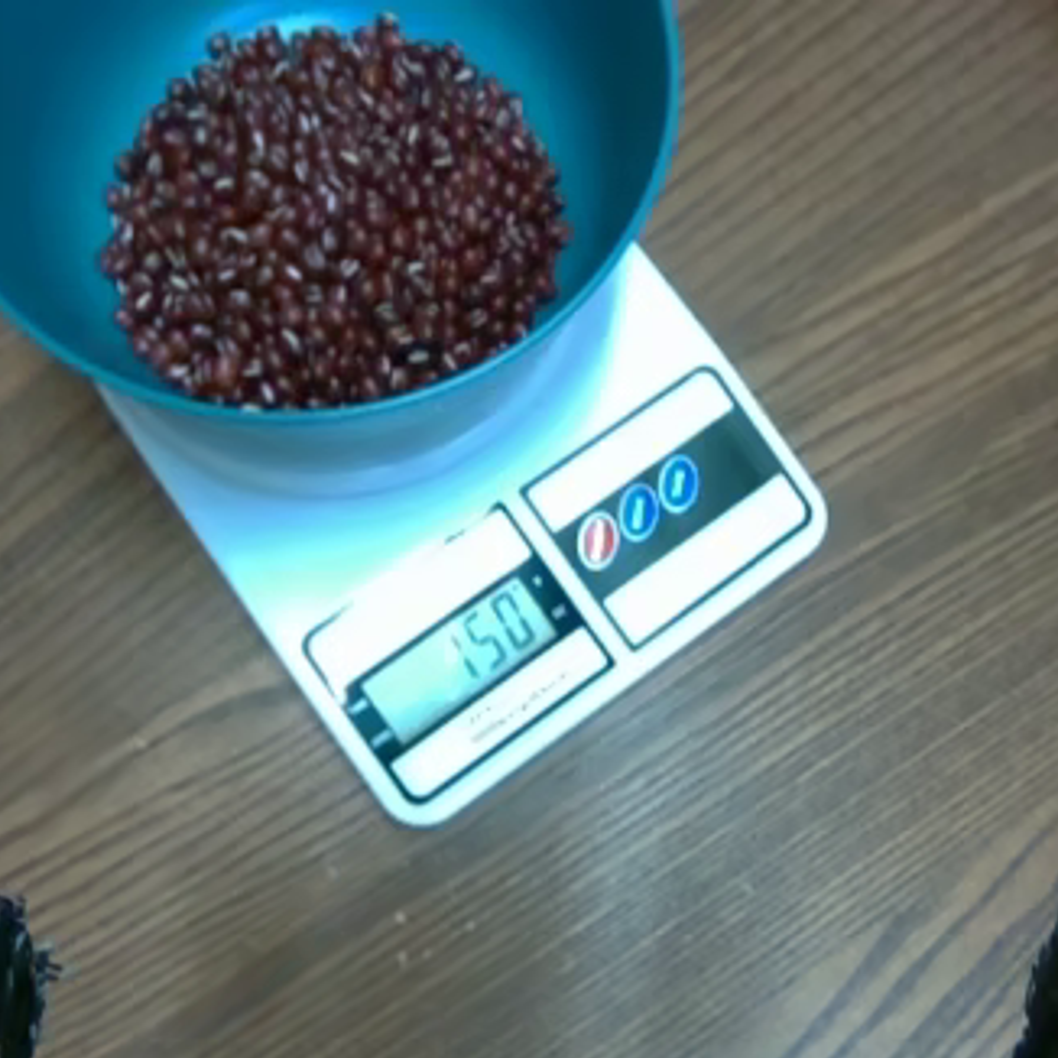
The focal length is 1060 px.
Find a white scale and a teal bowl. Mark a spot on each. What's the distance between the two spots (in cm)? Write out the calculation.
White scale: pixel (472, 589), depth ≈ 29.3 cm
Teal bowl: pixel (34, 76), depth ≈ 25.8 cm
Difference in the image plane ≈ 16.5 cm
Depth difference = 29.3 - 25.8 = 3.5 cm
Straight-line distance = √(difference in the image plane² + depth difference²) = √(16.5² + 3.5²) = 16.9 cm
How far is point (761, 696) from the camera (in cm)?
31.2
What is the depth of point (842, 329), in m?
0.337
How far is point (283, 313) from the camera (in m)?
0.262
